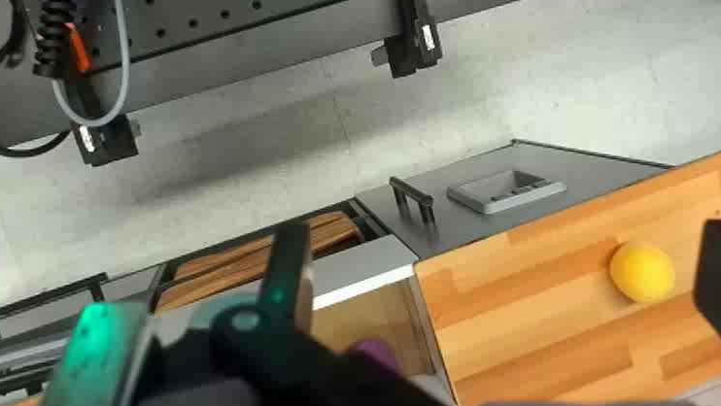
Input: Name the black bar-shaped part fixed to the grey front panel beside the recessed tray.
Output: A handle
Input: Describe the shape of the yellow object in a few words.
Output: Round, like a ball
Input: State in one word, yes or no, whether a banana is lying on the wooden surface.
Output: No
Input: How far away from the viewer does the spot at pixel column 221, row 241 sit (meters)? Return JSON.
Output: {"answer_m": 1.3}
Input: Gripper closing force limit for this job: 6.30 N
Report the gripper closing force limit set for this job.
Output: 6.30 N
